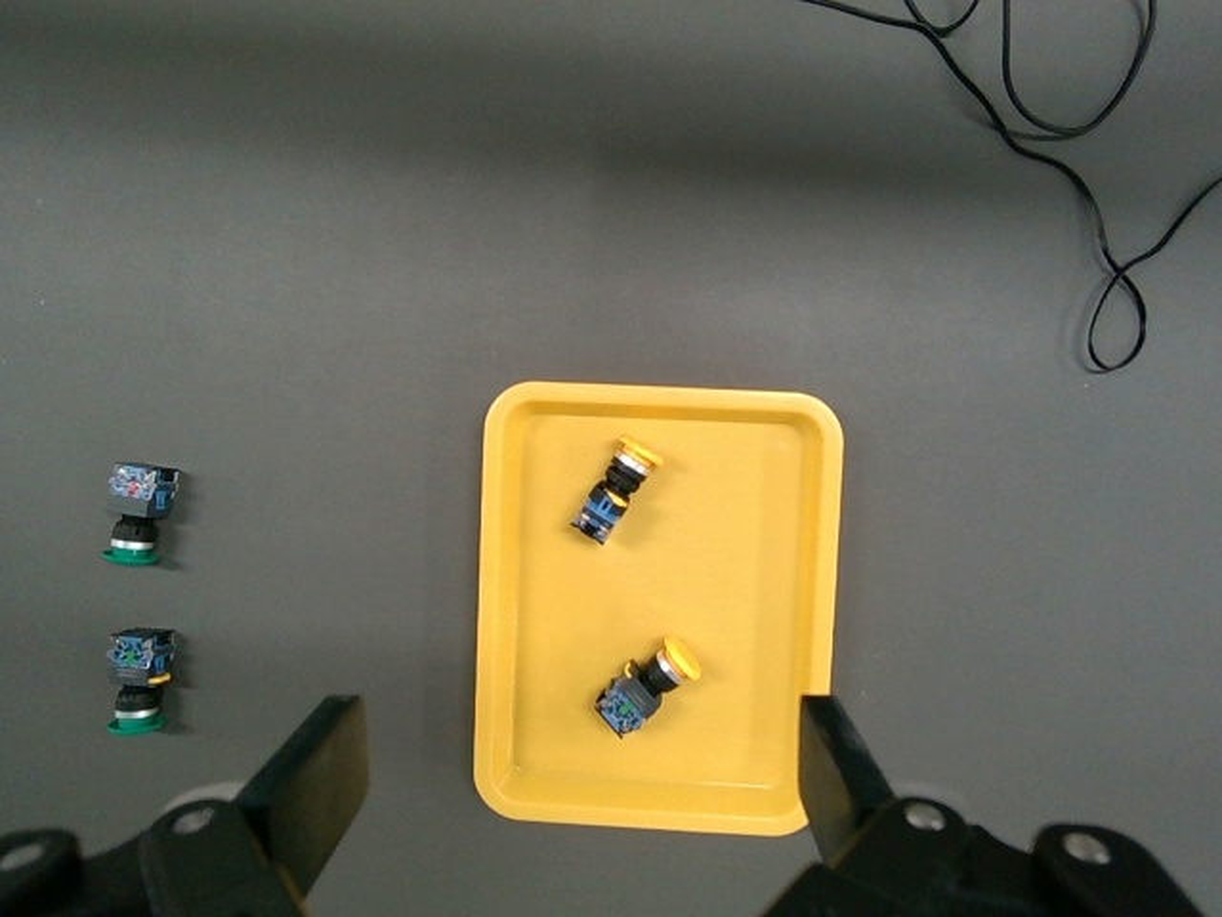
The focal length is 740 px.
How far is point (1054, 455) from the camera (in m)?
0.56
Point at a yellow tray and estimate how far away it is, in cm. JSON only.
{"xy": [718, 558], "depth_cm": 57.8}
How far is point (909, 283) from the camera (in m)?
0.56
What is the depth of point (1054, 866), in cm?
9.3
